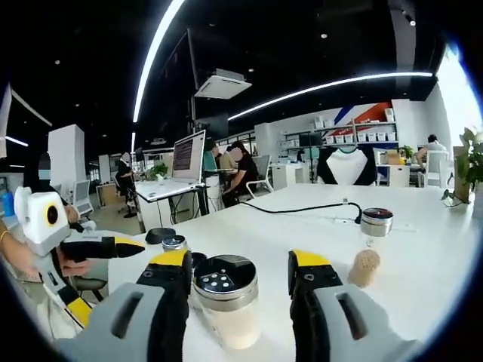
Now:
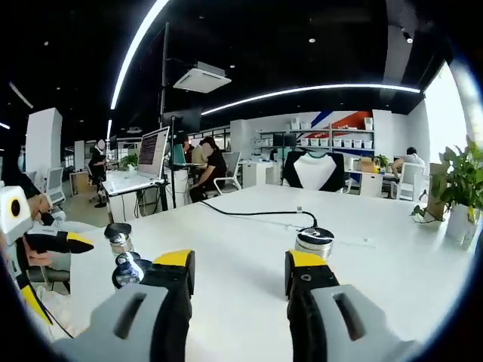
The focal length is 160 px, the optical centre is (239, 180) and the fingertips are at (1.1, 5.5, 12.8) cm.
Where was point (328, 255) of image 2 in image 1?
[388, 235]
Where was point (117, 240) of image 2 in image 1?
[171, 242]
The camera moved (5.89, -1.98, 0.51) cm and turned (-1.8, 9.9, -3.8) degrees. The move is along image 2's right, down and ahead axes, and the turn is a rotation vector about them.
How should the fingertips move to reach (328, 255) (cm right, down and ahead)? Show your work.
In image 1: (388, 235)
Lens distortion: too large to triangulate
Estimated depth: about 16.6 cm
Right of the camera: about 11.6 cm
Down from the camera: about 9.7 cm
From the fingertips = (right, down, depth) - fingertips = (11.6, 9.7, 16.6) - (1.1, 5.5, 12.8) = (10.5, 4.2, 3.8) cm
Between the fingers? no
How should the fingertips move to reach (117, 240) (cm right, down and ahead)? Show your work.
In image 1: (171, 242)
Lens distortion: too large to triangulate
Estimated depth: about 20.6 cm
Right of the camera: about -21.7 cm
Down from the camera: about 10.6 cm
From the fingertips = (right, down, depth) - fingertips = (-21.7, 10.6, 20.6) - (1.1, 5.5, 12.8) = (-22.8, 5.1, 7.8) cm
Between the fingers? no
